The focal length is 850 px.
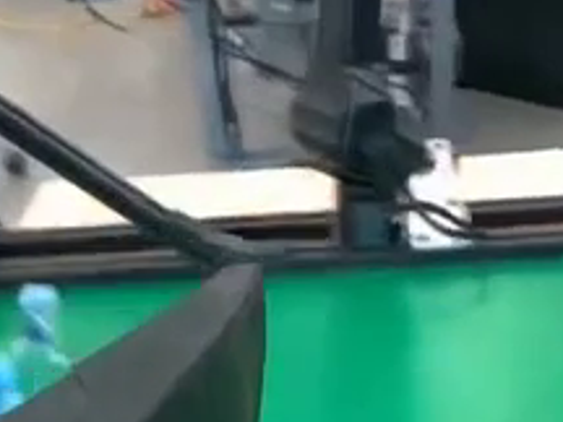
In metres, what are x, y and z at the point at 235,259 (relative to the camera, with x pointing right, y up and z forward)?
(-0.037, -0.041, 0.738)

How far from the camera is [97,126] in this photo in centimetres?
283.3

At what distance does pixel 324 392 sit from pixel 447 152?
0.324 metres

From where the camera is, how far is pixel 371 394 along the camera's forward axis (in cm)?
60.3

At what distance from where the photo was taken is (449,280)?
69.9cm

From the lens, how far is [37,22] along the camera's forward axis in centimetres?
378.9

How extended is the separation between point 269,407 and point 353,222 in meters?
0.184

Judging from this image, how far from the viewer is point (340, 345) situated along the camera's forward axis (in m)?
0.653

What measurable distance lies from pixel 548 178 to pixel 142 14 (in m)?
3.225

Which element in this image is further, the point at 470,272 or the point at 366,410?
the point at 470,272

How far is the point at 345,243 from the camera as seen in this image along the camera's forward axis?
0.732 m

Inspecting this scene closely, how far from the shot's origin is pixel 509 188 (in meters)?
0.791

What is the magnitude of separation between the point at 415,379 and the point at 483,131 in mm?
2073

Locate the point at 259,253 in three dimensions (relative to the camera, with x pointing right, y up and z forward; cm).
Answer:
(-1.7, -3.6, 73.5)

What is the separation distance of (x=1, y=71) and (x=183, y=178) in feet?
8.782

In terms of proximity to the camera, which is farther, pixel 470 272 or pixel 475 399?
pixel 470 272

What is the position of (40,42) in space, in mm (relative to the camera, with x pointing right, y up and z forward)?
(-993, 704, 3586)

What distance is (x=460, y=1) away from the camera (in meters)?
2.686

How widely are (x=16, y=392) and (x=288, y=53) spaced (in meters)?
2.538

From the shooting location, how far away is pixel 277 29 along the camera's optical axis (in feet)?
9.613
